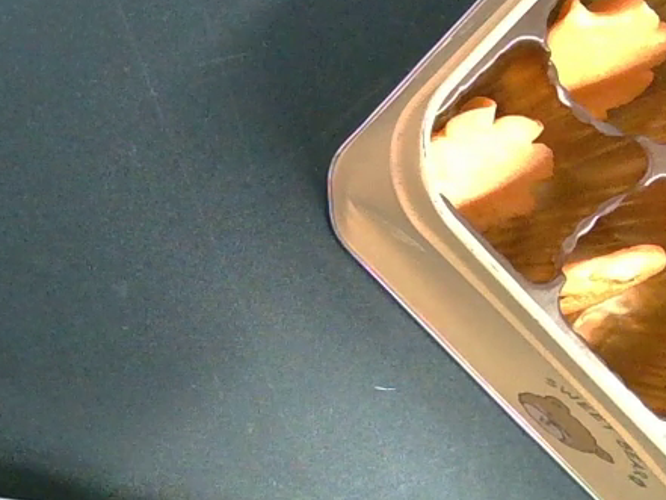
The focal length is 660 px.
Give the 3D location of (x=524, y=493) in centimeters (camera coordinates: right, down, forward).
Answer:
(5.7, 7.3, 20.0)

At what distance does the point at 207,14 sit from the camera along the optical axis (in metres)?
0.177

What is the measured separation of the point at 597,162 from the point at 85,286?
0.127m

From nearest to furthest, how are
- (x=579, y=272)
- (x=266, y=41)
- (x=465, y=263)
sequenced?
1. (x=465, y=263)
2. (x=579, y=272)
3. (x=266, y=41)

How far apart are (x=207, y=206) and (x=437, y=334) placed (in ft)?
0.241

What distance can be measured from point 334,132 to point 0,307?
100 millimetres

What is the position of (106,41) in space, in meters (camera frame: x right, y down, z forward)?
(-0.059, -0.054, 0.168)

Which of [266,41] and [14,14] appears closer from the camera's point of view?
[14,14]

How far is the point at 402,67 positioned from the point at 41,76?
0.324 feet

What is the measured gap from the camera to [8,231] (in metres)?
0.157

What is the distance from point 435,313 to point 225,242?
0.059 m

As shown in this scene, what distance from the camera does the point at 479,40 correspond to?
0.141 m

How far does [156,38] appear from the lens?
0.565 ft

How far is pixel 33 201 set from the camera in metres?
0.160

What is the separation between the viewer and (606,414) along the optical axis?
0.153 metres

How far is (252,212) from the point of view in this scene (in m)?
0.178

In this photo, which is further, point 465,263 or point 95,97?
point 95,97

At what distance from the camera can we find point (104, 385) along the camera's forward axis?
16.2 centimetres

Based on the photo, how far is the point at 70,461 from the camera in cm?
15.8

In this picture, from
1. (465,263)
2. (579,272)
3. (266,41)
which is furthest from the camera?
(266,41)

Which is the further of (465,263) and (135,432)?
(135,432)

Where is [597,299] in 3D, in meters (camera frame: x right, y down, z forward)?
(0.065, 0.013, 0.171)

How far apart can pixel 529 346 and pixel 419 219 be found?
0.040 metres
